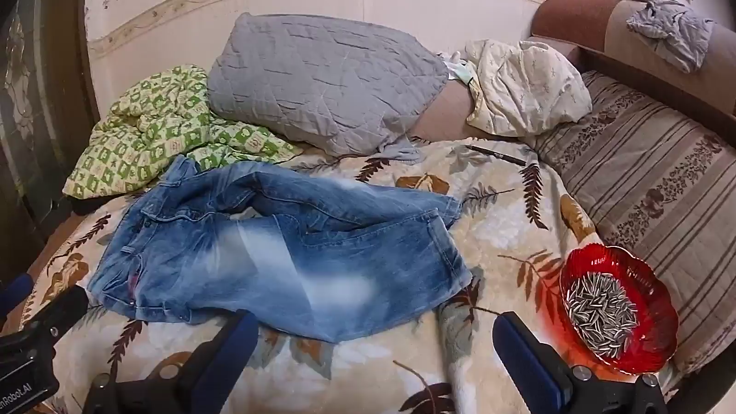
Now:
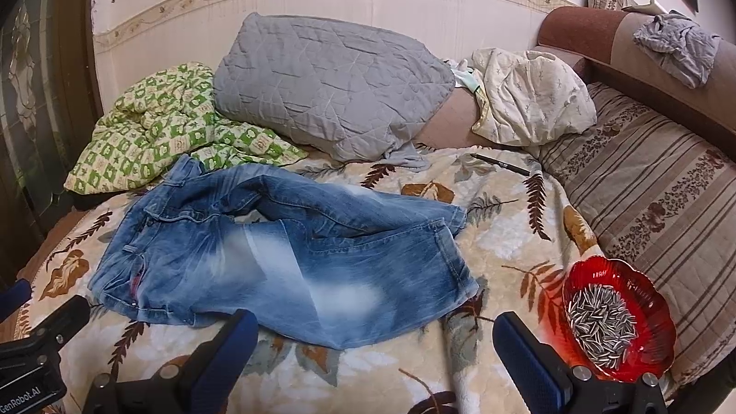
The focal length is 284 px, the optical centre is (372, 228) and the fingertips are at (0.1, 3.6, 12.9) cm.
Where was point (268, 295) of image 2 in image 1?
[261, 288]
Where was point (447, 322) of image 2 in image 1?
[441, 312]
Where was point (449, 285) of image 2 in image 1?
[442, 275]
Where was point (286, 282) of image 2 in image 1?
[279, 275]
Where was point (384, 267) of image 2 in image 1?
[377, 259]
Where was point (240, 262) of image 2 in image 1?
[234, 257]
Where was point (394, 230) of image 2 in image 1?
[388, 222]
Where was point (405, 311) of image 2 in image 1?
[399, 301]
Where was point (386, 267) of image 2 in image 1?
[379, 259]
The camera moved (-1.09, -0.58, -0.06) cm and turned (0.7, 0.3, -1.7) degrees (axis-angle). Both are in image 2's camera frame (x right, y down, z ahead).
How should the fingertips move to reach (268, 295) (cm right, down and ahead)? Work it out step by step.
Same point in image 1: (261, 288)
Lens distortion: too large to triangulate
Depth by eye ≈ 26.1 cm
Right of the camera ≈ -10.2 cm
Down from the camera ≈ 6.7 cm
From the fingertips = (right, down, depth) - fingertips = (-10.2, 6.7, 26.1) - (0.1, 3.6, 12.9) = (-10.3, 3.1, 13.2) cm
Between the fingers? no
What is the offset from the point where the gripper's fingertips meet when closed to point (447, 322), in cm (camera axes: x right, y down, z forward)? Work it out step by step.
Same point in image 1: (441, 312)
Lens distortion: too large to triangulate
Depth by eye ≈ 27.7 cm
Right of the camera ≈ 7.7 cm
Down from the camera ≈ 9.8 cm
From the fingertips = (right, down, depth) - fingertips = (7.7, 9.8, 27.7) - (0.1, 3.6, 12.9) = (7.6, 6.2, 14.8) cm
Between the fingers? no
